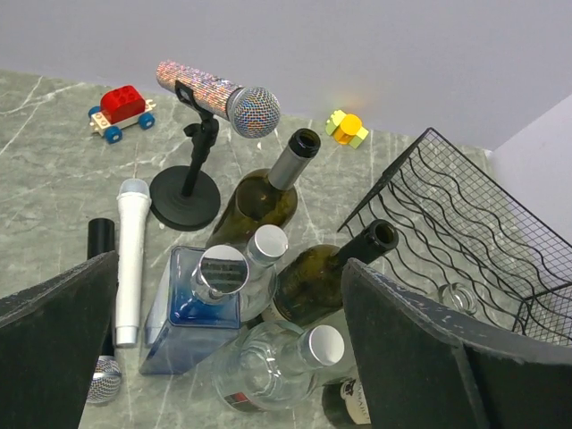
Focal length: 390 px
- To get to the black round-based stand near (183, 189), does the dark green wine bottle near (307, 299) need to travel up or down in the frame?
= up
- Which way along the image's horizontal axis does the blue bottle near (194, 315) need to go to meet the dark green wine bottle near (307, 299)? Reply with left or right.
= right
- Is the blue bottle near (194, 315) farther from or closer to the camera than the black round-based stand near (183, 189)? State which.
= closer
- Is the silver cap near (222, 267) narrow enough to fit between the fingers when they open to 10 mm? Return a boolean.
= false
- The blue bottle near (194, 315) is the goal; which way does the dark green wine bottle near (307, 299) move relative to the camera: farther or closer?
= closer
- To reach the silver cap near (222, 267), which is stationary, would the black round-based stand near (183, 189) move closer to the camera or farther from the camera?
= closer
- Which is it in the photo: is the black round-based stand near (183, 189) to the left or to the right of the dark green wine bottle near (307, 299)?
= left
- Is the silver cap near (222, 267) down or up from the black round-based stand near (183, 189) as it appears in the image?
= down
